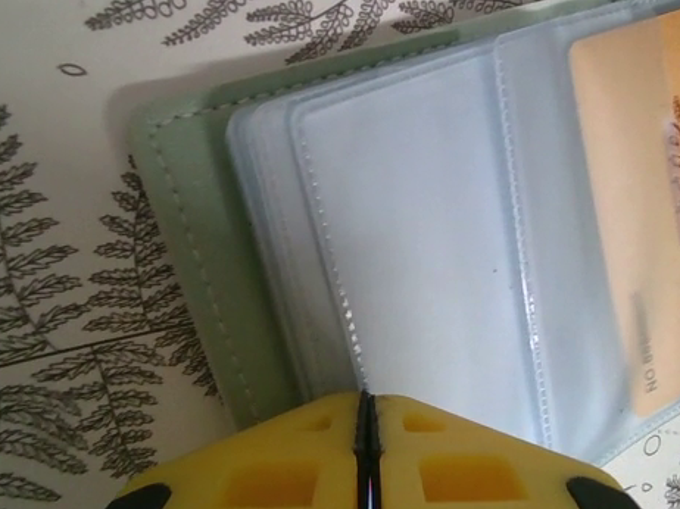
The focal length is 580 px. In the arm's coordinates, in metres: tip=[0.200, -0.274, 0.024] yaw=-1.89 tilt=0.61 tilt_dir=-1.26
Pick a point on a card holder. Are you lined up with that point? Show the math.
Card holder: at (193, 240)
Spot straight below the gripper: (336, 394)
Gap right in the picture ≈ -0.025 m
Gap up in the picture ≈ 0.031 m
Picture right, in the arm's axes = (cos(yaw), sin(yaw)) = (cos(-1.89), sin(-1.89)) = (-0.314, -0.949)
Picture up, in the arm's axes = (-sin(yaw), cos(yaw)) = (0.949, -0.314)
Move = gap right × picture right + gap up × picture up = -0.025 × (-0.314, -0.949) + 0.031 × (0.949, -0.314) = (0.037, 0.014) m
Target = tip + move = (0.200, -0.274) + (0.037, 0.014) = (0.237, -0.260) m
Distance to move = √(0.037² + 0.014²) = 0.040 m
Lined up (within 0.02 m)? 0.040 ≥ 0.02, so no
